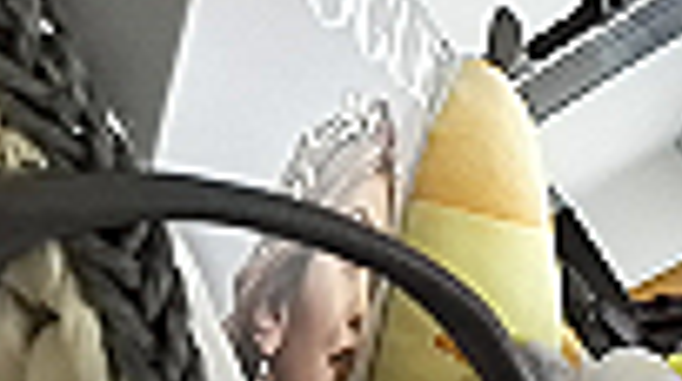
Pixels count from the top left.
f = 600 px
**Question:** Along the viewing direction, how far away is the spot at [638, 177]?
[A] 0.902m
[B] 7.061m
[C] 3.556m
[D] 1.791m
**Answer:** C

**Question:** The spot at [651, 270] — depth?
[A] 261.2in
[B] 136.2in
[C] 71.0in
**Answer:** B

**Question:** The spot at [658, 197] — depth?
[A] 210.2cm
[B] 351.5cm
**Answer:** B

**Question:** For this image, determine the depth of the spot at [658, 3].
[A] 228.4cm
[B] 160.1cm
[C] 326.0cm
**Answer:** B

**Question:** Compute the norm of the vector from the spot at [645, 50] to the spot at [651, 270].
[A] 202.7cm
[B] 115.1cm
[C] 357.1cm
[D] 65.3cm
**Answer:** A

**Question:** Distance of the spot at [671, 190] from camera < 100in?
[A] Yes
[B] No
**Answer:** B

